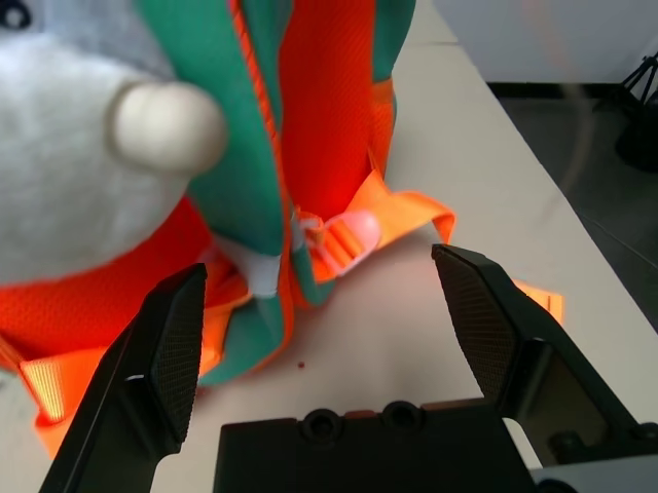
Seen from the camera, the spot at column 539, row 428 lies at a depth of 8.5cm.
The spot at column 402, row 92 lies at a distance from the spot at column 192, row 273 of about 35.3cm.
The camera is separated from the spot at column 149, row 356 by 9.1cm.
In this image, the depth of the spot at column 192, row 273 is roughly 12.2cm.
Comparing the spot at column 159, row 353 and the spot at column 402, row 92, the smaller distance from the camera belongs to the spot at column 159, row 353.
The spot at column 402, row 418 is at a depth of 6.6cm.
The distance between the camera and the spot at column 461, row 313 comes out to 11.5cm.
